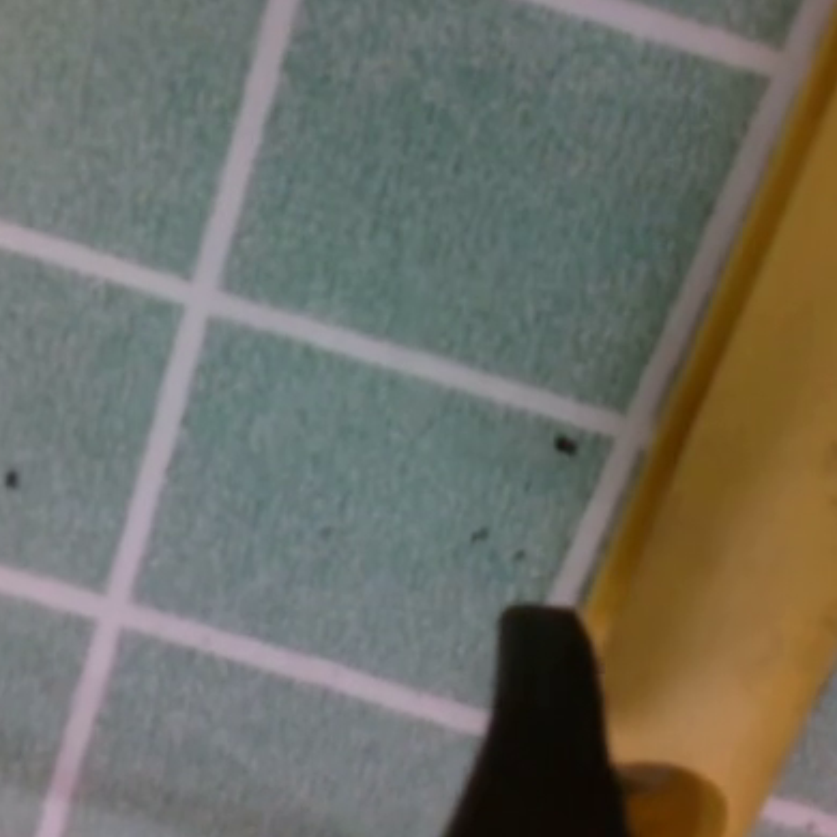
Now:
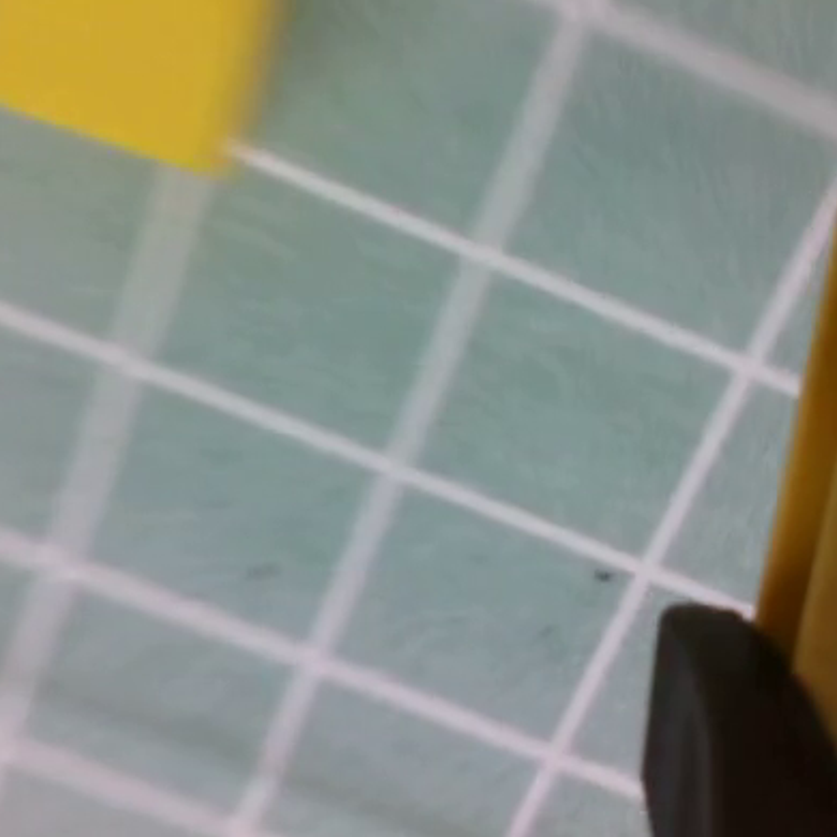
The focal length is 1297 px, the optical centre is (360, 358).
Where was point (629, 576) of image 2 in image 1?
[607, 442]
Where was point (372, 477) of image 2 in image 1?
[169, 313]
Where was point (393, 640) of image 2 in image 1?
[239, 571]
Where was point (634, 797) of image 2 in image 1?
hidden
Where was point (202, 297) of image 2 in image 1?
out of view
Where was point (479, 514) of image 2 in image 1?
[351, 362]
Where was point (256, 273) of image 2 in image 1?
out of view
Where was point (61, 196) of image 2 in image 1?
out of view
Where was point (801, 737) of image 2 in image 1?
on the gripper
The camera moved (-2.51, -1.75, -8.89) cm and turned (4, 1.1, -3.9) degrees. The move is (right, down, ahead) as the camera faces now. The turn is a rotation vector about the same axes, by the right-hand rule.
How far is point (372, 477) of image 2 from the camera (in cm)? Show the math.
Match in image 1: (169, 313)
Lens distortion: small
Without the rotation = (169, 313) rotated by (-4, -1.1, 3.9) degrees = (144, 390)
Parallax in x = 144 - 372 = -228 px
Pixels from centre = 144 - 360 = -216 px
Depth = (focal length * move right - pixels from centre * move ahead) / parallax = (1297 * (-2.51) - (-216) * (-8.89)) / (-228) = (-3255.47 - 1920.24) / (-228) = -5175.71 / (-228) = 22.7 cm
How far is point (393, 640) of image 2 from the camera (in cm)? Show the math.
Match in image 1: (239, 571)
Lens distortion: small
Without the rotation = (239, 571) rotated by (-4, -1.1, 3.9) degrees = (194, 656)
Parallax in x = 194 - 393 = -199 px
Pixels from centre = 194 - 360 = -166 px
Depth = (focal length * move right - pixels from centre * move ahead) / parallax = (1297 * (-2.51) - (-166) * (-8.89)) / (-199) = (-3255.47 - 1475.74) / (-199) = -4731.21 / (-199) = 23.8 cm
